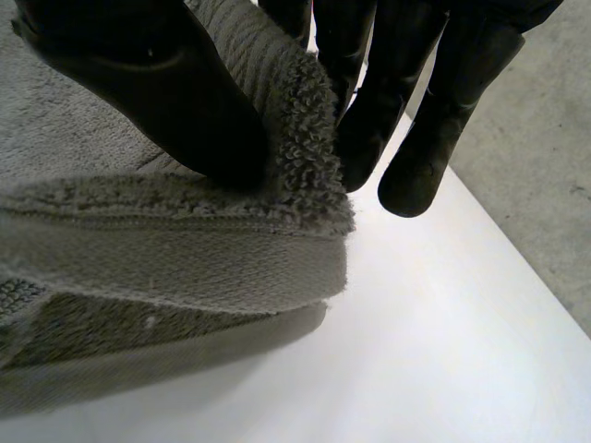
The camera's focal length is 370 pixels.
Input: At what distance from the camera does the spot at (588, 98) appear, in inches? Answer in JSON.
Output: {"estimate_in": 17.0}
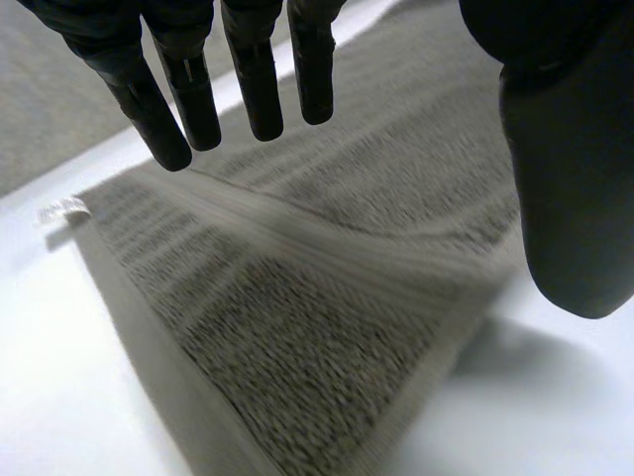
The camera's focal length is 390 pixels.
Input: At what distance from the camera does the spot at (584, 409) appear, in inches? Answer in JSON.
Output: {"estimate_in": 4.8}
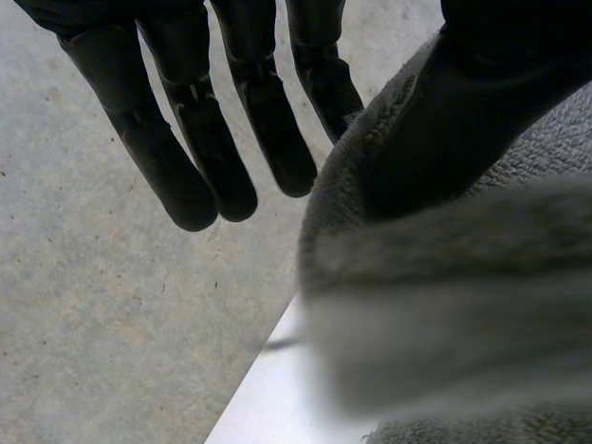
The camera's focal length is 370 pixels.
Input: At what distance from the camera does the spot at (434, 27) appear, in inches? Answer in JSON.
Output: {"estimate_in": 29.1}
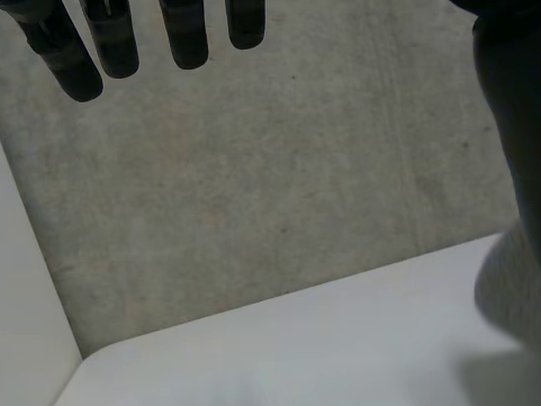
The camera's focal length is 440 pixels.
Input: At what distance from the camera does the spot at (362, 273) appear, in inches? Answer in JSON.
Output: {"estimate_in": 27.5}
